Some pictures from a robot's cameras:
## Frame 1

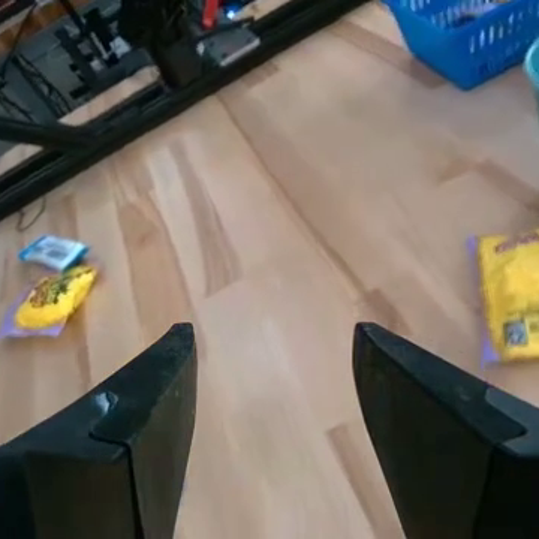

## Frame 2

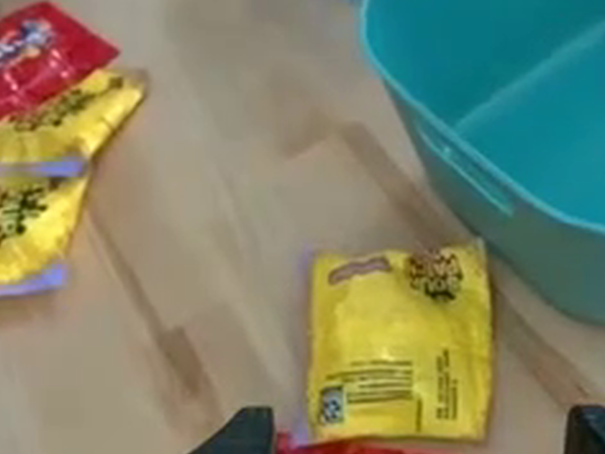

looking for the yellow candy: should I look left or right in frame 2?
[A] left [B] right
A
